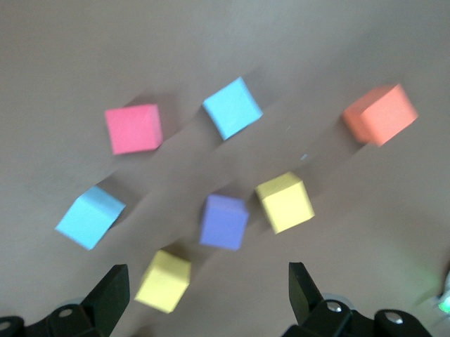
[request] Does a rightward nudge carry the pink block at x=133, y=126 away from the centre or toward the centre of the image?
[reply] toward the centre
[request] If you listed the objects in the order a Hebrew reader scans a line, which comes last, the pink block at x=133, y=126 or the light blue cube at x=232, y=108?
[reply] the pink block
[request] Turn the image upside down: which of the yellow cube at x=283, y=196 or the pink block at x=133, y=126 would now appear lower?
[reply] the pink block
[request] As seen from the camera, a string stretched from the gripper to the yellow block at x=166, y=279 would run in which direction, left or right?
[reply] left
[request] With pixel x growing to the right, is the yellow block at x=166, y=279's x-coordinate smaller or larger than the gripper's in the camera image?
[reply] smaller
